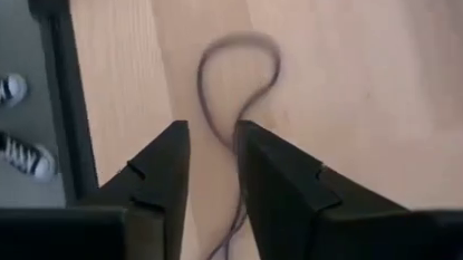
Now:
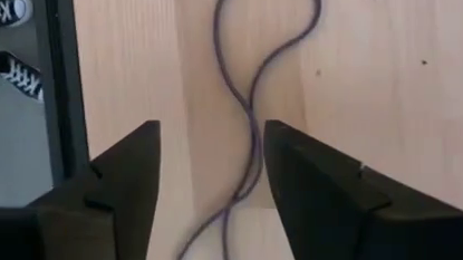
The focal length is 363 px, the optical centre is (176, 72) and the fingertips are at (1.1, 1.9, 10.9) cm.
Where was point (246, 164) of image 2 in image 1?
[237, 203]
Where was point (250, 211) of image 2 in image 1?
[244, 243]
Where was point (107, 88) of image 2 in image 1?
[113, 145]
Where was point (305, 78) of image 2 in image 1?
[275, 119]
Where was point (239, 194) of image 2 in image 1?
[235, 226]
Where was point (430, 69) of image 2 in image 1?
[371, 102]
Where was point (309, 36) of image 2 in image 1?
[276, 84]
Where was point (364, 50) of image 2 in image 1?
[318, 92]
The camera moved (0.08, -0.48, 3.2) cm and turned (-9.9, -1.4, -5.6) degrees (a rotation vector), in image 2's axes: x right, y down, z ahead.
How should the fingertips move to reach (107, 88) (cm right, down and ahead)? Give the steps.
Match in image 1: (113, 145)
Lens distortion: small
With the camera's turn undone = (113, 145) rotated by (9.9, 1.4, 5.6) degrees = (120, 75)
Disparity in x = 120 − 107 = 13 px
Pixels from centre = 120 − 176 = -56 px
Depth = (focal length × move right − pixels from centre × move ahead) / disparity = (363 × 0.08 − (-56) × 3.2) / 13 = (29.04 − (-179.2)) / 13 = 208.24 / 13 = 16.0 cm
Right of the camera = (x − centre x) × depth / focal length = (107 − 176) × 16.0 / 363 = -3.0 cm
Down from the camera = (y − centre y) × depth / focal length = (88 − 72) × 16.0 / 363 = 0.7 cm
Offset = (right, down, depth) − fingertips = (-3.0, 0.7, 16.0) − (1.1, 1.9, 10.9) = (-4.1, -1.2, 5.1) cm
If I closed now, would that point be between the fingertips? no
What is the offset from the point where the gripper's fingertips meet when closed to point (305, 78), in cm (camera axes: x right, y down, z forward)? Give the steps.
Match in image 1: (275, 119)
Lens distortion: small
With the camera's turn undone = (275, 119) rotated by (9.9, 1.4, 5.6) degrees = (282, 66)
Disparity in x = 282 − 305 = -23 px
Pixels from centre = 282 − 176 = 106 px
Depth = (focal length × move right − pixels from centre × move ahead) / disparity = (363 × 0.08 − 106 × 3.2) / (-23) = (29.04 − 339.2) / (-23) = -310.16 / (-23) = 13.5 cm
Right of the camera = (x − centre x) × depth / focal length = (305 − 176) × 13.5 / 363 = 4.8 cm
Down from the camera = (y − centre y) × depth / focal length = (78 − 72) × 13.5 / 363 = 0.2 cm
Offset = (right, down, depth) − fingertips = (4.8, 0.2, 13.5) − (1.1, 1.9, 10.9) = (3.7, -1.7, 2.6) cm
If I closed now, would that point be between the fingertips? no
